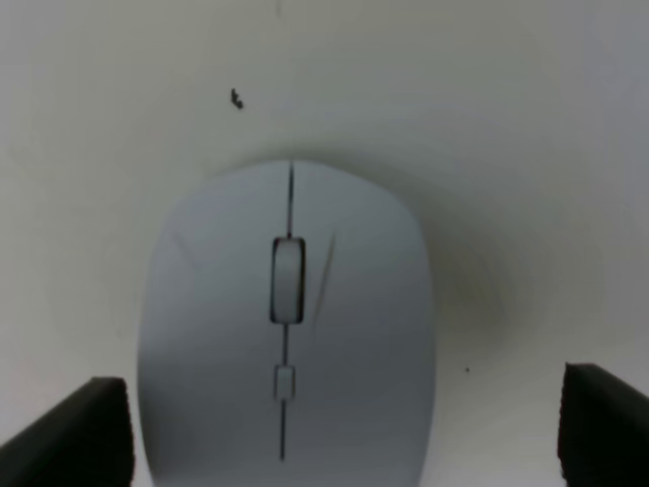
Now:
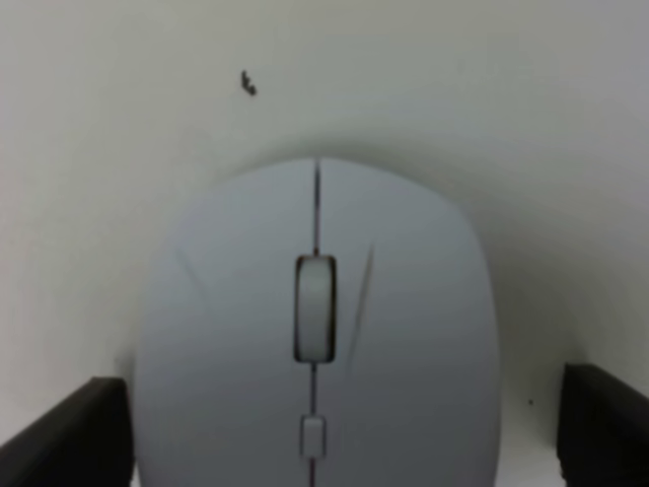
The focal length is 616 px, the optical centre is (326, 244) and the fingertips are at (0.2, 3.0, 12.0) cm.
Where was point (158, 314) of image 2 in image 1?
[160, 282]
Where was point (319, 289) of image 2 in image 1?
[291, 265]
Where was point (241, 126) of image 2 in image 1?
[230, 134]
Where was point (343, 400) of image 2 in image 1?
[309, 352]
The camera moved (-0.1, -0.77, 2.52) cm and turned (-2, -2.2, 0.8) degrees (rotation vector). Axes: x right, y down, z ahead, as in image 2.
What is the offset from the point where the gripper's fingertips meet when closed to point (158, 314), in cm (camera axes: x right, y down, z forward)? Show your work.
Match in image 1: (160, 282)
Lens distortion: small
With the camera's turn undone = (160, 282) rotated by (2, 2.2, -0.8) degrees = (186, 262)
Shift in y = 262 - 314 = -52 px
Pixels from centre = 262 - 244 = 18 px
Depth = (focal length · move down - pixels from centre · move ahead) / shift = (616 · (-0.77) - 18 · 2.52) / (-52) = (-474.32 - 45.36) / (-52) = -519.68 / (-52) = 10.0 cm
Right of the camera = (x - centre x) · depth / focal length = (158 - 326) · 10.0 / 616 = -2.7 cm
Down from the camera = (y - centre y) · depth / focal length = (314 - 244) · 10.0 / 616 = 1.1 cm
Offset = (right, down, depth) - fingertips = (-2.7, 1.1, 10.0) - (0.2, 3.0, 12.0) = (-2.9, -1.9, -2.0) cm
Between the fingers? no
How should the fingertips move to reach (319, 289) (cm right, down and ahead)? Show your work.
Match in image 1: (291, 265)
Lens distortion: small
With the camera's turn undone = (291, 265) rotated by (2, 2.2, -0.8) degrees = (315, 244)
Shift in y = 244 - 289 = -45 px
Pixels from centre = 244 - 244 = 0 px
Depth = (focal length · move down - pixels from centre · move ahead) / shift = (616 · (-0.77) - 0 · 2.52) / (-45) = (-474.32 - 0) / (-45) = -474.32 / (-45) = 10.5 cm
Right of the camera = (x - centre x) · depth / focal length = (319 - 326) · 10.5 / 616 = -0.1 cm
Down from the camera = (y - centre y) · depth / focal length = (289 - 244) · 10.5 / 616 = 0.8 cm
Offset = (right, down, depth) - fingertips = (-0.1, 0.8, 10.5) - (0.2, 3.0, 12.0) = (-0.3, -2.2, -1.5) cm
Between the fingers? no
